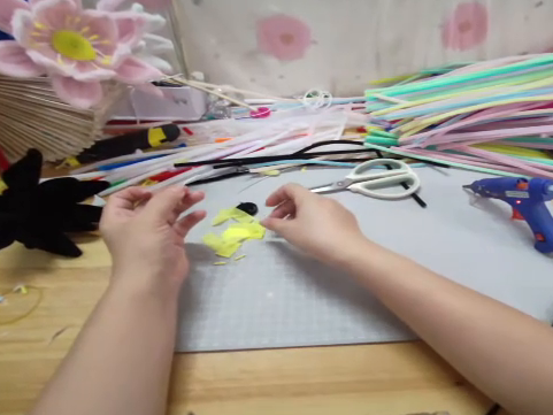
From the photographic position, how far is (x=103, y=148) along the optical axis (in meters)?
0.540

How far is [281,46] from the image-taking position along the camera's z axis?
1.794ft

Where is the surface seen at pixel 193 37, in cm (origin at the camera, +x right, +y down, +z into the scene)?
(-10.4, -30.3, 55.2)

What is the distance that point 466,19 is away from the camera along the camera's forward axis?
0.485 meters

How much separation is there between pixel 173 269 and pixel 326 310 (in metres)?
0.137

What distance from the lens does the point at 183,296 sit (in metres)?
0.353

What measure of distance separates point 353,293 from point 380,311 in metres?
0.033

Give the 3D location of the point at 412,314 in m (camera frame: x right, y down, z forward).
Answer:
(0.100, 0.105, 0.249)

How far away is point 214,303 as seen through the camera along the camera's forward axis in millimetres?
342

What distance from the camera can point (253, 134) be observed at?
0.524 meters

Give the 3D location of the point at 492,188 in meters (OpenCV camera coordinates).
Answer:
(0.239, -0.027, 0.367)

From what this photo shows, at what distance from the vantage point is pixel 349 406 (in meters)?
0.258

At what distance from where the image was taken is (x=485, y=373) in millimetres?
206

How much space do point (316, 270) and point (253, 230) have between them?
9.3 centimetres

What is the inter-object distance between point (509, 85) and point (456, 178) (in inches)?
6.92

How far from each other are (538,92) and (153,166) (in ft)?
1.620

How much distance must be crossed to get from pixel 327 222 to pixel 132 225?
146mm

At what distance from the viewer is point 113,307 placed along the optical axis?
271 millimetres
